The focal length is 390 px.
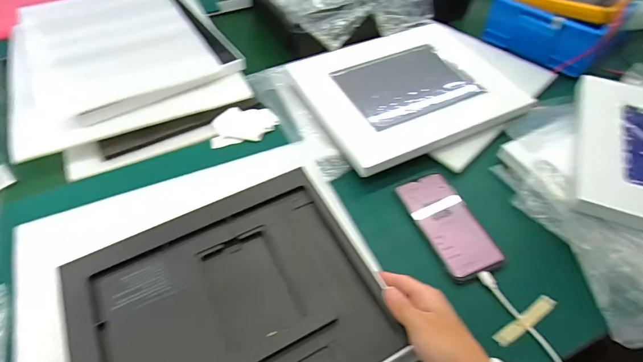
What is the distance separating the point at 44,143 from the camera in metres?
0.525

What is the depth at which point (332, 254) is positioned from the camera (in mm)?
433

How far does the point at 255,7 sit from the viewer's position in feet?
2.761

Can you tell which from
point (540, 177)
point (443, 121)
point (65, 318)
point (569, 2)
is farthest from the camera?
point (569, 2)

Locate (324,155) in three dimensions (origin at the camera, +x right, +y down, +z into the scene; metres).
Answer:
(0.004, -0.035, 0.548)

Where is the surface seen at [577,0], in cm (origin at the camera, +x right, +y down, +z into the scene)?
(41.8, -29.5, 64.1)

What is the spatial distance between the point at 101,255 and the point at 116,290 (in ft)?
0.169

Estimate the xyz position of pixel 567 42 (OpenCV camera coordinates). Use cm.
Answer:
(41.0, -23.0, 65.5)

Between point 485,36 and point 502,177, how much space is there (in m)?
0.343

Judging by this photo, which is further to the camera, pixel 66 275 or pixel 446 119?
pixel 446 119

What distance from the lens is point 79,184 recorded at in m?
0.533

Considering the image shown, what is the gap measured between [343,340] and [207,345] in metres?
0.130

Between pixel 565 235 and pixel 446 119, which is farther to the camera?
pixel 446 119

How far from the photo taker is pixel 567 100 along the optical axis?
60.6cm

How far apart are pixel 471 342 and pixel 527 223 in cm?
22.2

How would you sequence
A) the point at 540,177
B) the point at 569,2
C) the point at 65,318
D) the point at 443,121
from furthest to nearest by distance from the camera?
the point at 569,2, the point at 443,121, the point at 540,177, the point at 65,318

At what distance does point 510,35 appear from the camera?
2.332 feet

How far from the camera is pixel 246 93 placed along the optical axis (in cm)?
60.2

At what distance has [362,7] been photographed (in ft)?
2.273

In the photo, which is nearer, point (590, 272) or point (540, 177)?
point (590, 272)

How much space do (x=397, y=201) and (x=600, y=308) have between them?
0.803ft

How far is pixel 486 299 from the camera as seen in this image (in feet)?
1.428

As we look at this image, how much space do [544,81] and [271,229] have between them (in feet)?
1.715
